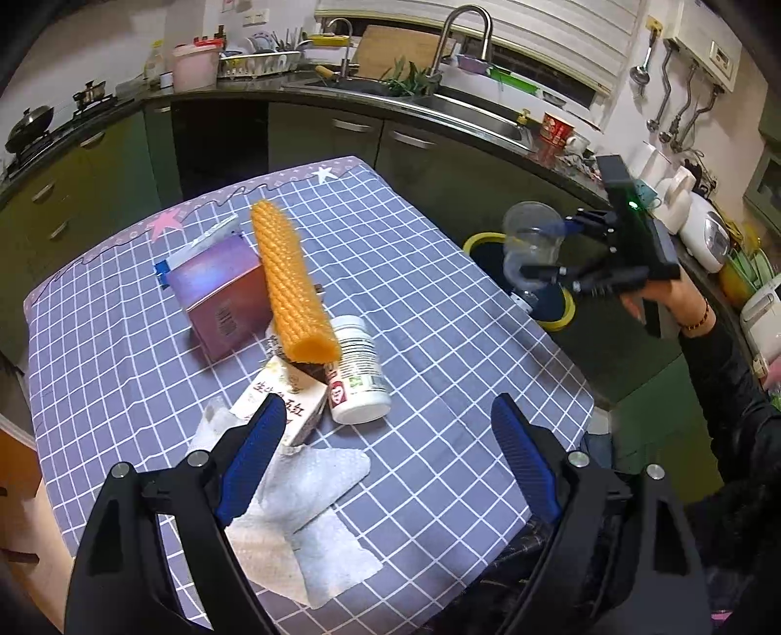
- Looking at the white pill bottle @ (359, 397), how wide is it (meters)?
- about 0.042 m
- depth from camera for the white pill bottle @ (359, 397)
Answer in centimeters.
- about 20.9 cm
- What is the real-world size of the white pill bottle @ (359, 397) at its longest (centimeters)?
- about 9.0 cm
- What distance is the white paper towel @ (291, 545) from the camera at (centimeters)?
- about 15.5 cm
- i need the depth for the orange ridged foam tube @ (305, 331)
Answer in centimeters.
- about 18.3 cm
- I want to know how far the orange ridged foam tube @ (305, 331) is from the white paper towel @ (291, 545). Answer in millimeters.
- about 151 mm
